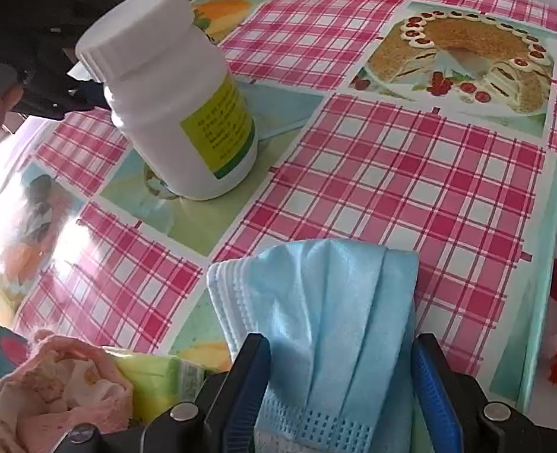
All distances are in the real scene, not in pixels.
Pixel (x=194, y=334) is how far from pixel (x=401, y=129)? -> 14.0 centimeters
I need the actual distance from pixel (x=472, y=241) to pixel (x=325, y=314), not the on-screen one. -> 7.0 centimeters
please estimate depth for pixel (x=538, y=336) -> 8.0 centimeters
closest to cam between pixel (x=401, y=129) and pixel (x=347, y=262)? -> pixel (x=347, y=262)
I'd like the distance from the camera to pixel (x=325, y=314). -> 11.5 centimeters
